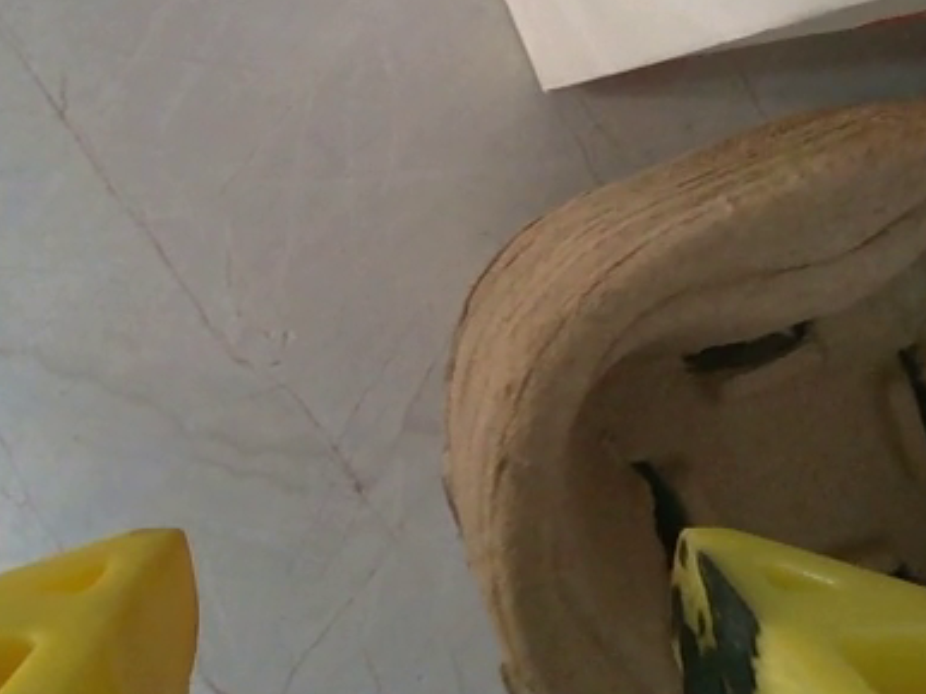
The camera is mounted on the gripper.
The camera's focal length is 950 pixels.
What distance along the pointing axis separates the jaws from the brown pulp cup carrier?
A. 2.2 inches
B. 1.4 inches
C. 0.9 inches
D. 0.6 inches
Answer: A. 2.2 inches
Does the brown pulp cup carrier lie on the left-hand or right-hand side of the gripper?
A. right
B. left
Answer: A. right
